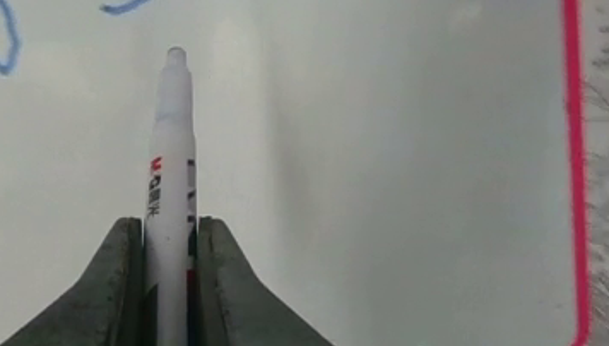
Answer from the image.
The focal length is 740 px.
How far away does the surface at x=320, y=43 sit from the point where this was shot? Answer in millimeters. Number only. 266
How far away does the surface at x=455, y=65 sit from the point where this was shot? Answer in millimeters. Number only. 271
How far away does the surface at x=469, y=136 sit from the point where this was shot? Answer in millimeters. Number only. 288
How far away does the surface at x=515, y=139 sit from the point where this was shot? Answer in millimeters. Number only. 288
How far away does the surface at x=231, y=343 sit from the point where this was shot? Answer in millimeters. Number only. 81
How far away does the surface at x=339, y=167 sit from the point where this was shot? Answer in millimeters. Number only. 299
